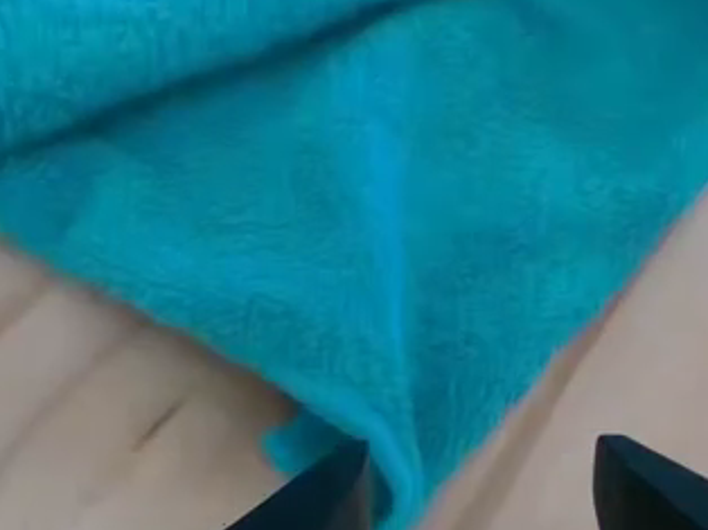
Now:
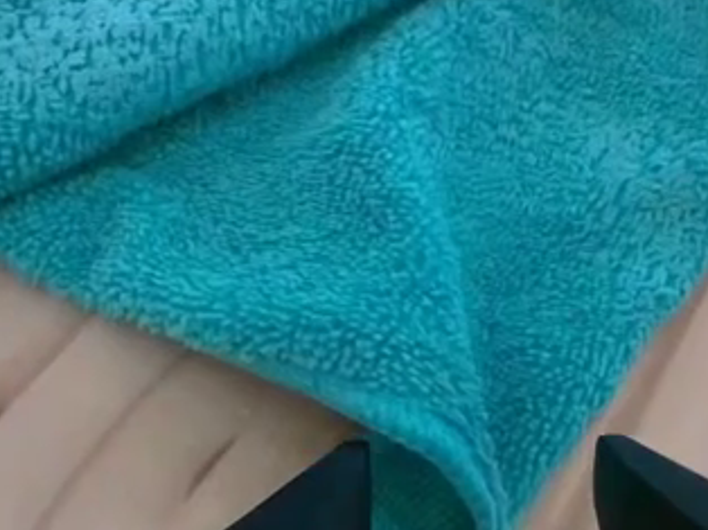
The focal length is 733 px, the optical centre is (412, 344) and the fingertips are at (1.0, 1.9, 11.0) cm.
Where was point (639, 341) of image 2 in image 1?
[554, 347]
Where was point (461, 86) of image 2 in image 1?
[421, 98]
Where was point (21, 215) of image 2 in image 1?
[0, 176]
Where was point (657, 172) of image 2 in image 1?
[586, 197]
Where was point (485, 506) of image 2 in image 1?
[404, 482]
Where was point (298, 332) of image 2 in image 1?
[253, 317]
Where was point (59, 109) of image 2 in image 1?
[45, 79]
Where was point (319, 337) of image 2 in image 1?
[271, 324]
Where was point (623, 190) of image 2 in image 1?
[555, 210]
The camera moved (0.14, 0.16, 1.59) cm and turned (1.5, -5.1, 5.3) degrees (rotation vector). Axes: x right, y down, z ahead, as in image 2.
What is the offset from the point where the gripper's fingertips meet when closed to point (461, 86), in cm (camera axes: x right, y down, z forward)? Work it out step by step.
Match in image 1: (421, 98)
Lens distortion: small
Corrected for the turn = (421, 98) rotated by (-1.5, 5.1, -5.3) degrees = (464, 116)
Disparity in y = 116 - 86 = 30 px
Pixels from centre = 116 - 344 = -228 px
Depth = (focal length · move down - pixels from centre · move ahead) / disparity = (733 · 0.16 - (-228) · 1.59) / 30 = (117.28 - (-362.52)) / 30 = 479.8 / 30 = 16.0 cm
Right of the camera = (x - centre x) · depth / focal length = (461 - 412) · 16.0 / 733 = 1.1 cm
Down from the camera = (y - centre y) · depth / focal length = (86 - 344) · 16.0 / 733 = -5.6 cm
Offset = (right, down, depth) - fingertips = (1.1, -5.6, 16.0) - (1.0, 1.9, 11.0) = (0.1, -7.5, 5.0) cm
Would the fingertips close on that exact spot? no
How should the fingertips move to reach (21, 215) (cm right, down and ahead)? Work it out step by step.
Match in image 1: (0, 176)
Lens distortion: small
Corrected for the turn = (0, 176) rotated by (-1.5, 5.1, -5.3) degrees = (72, 237)
Disparity in x = 72 - 21 = 51 px
Pixels from centre = 72 - 412 = -340 px
Depth = (focal length · move right - pixels from centre · move ahead) / disparity = (733 · 0.14 - (-340) · 1.59) / 51 = (102.62 - (-540.6)) / 51 = 643.22 / 51 = 12.6 cm
Right of the camera = (x - centre x) · depth / focal length = (21 - 412) · 12.6 / 733 = -6.7 cm
Down from the camera = (y - centre y) · depth / focal length = (215 - 344) · 12.6 / 733 = -2.2 cm
Offset = (right, down, depth) - fingertips = (-6.7, -2.2, 12.6) - (1.0, 1.9, 11.0) = (-7.7, -4.1, 1.6) cm
Would the fingertips close on that exact spot? no
